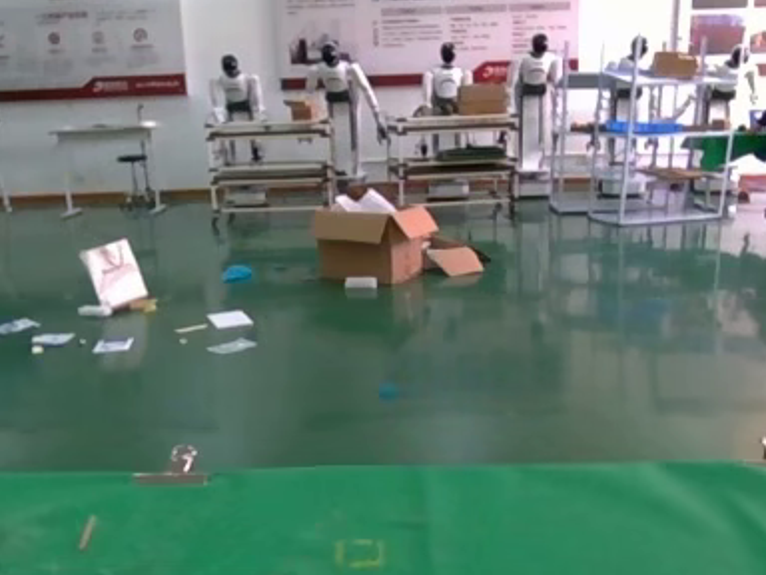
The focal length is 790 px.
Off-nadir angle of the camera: 76 degrees
